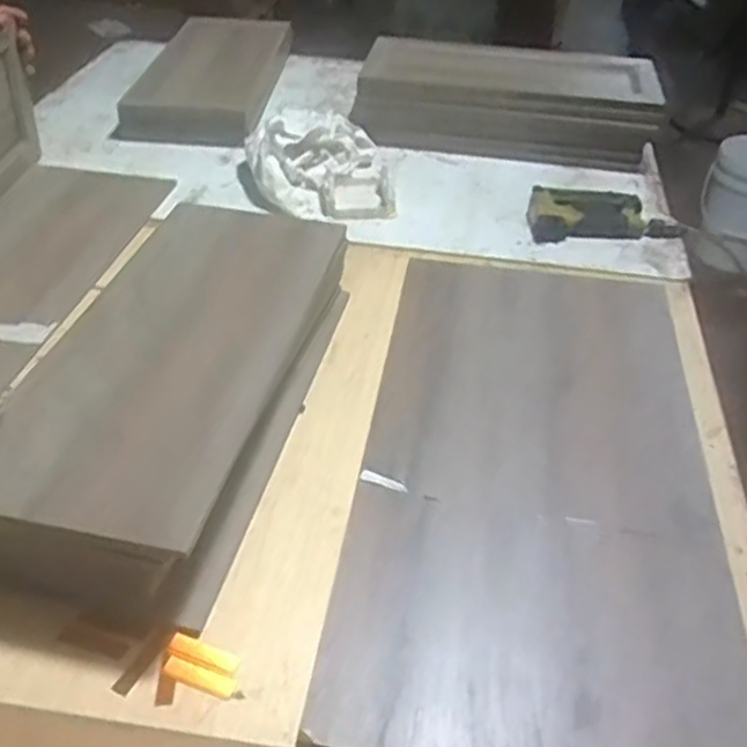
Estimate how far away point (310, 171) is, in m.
1.243
